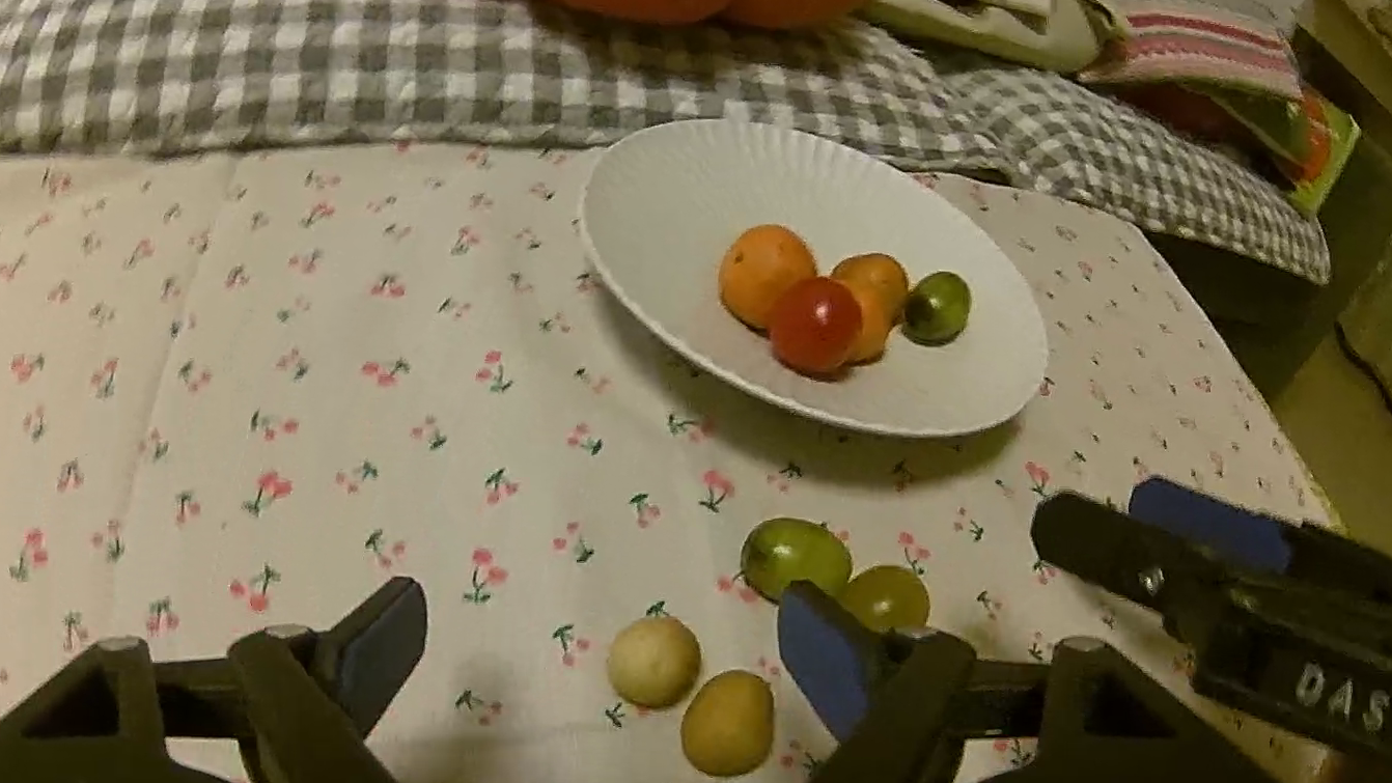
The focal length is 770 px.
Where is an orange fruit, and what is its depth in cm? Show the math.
Pixel: (766, 258)
Edge pixels: (728, 308), (797, 234)
Apparent size = sqrt((797 - 728)**2 + (308 - 234)**2) = 101 px
Real size ~ 4.1 cm
Distance from the camera = focal length * real size / apparent size = 770 * 4.1 / 101 = 31.3 cm
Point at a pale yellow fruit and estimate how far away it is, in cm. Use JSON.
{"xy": [730, 712], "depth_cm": 18.8}
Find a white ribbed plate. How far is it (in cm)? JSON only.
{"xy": [673, 193], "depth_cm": 34.3}
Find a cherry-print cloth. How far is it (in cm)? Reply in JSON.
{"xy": [172, 403], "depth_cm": 24.8}
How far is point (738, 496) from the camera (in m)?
0.265
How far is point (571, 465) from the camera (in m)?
0.257
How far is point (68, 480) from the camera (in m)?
0.217
